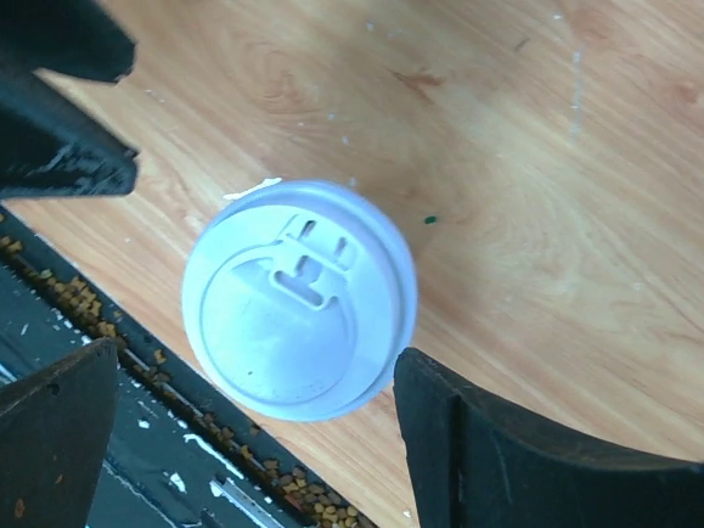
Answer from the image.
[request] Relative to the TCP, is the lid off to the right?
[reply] yes
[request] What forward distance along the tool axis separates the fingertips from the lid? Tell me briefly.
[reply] 3.6 cm or so.
